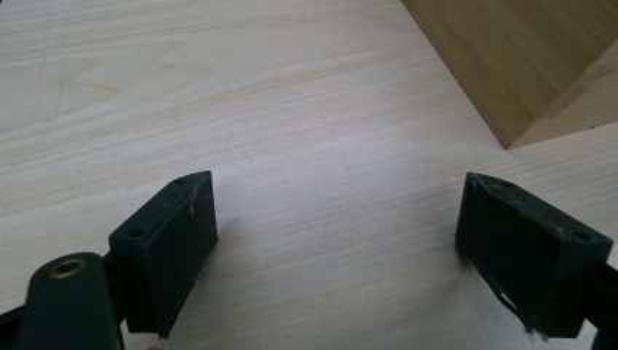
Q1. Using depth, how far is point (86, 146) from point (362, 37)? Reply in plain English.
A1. The distance separating point (86, 146) and point (362, 37) is roughly 12.5 centimeters.

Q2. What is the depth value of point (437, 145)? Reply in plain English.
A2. The camera sees point (437, 145) at a depth of 11.8 centimeters.

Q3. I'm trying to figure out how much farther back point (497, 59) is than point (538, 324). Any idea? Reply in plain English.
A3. The camera's distance to point (497, 59) is greater than its distance to point (538, 324) by 4.6 centimeters.

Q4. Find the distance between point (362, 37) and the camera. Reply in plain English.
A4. Measured from the camera, point (362, 37) is 14.7 centimeters away.

